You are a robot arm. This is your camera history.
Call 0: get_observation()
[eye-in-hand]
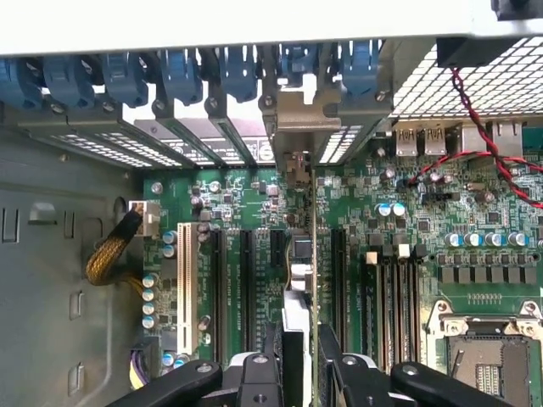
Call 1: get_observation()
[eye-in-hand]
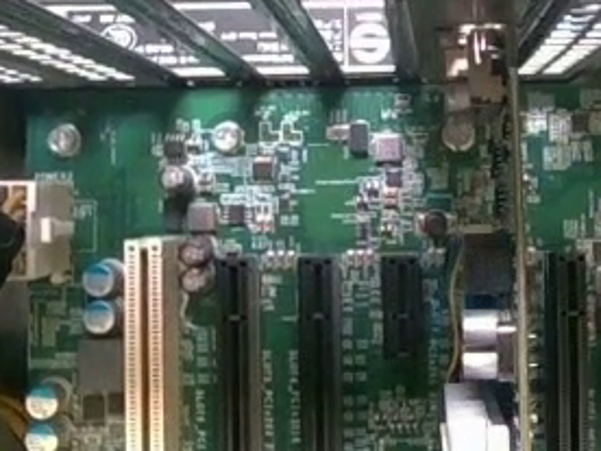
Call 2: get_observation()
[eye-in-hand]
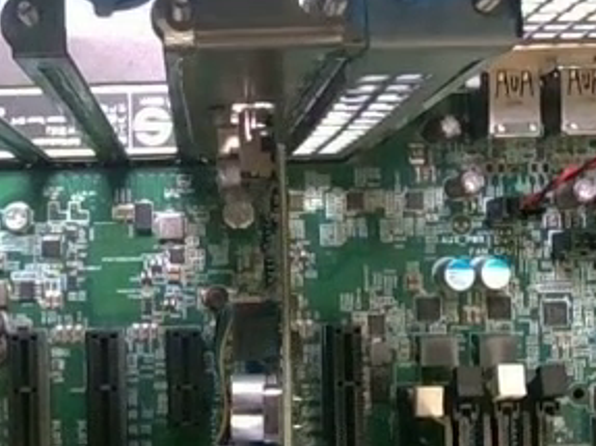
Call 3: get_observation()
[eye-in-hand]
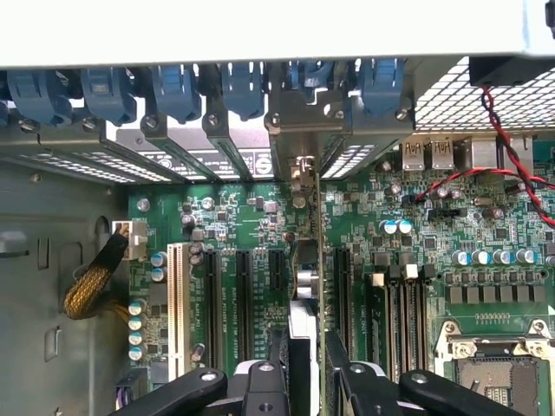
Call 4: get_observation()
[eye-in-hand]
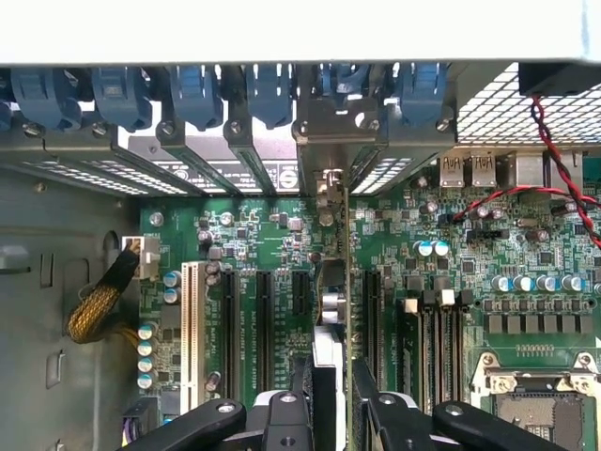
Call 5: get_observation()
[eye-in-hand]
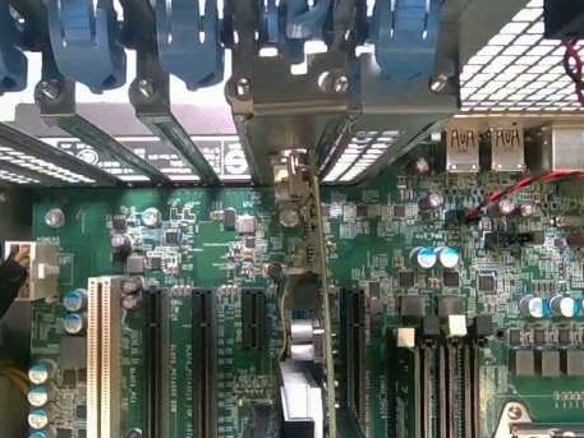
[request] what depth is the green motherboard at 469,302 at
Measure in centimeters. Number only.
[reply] 21.5
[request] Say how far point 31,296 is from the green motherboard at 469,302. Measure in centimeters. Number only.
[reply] 17.7
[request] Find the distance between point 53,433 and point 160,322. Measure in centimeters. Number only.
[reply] 6.4
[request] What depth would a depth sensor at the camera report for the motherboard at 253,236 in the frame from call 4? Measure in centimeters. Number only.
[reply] 21.8
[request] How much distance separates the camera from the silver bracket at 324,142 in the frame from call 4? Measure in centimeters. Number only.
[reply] 11.0
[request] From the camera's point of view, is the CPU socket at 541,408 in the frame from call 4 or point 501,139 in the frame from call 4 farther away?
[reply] CPU socket at 541,408 in the frame from call 4
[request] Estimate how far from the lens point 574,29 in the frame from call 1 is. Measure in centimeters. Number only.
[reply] 14.1
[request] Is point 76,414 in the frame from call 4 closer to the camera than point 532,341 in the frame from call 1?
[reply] yes
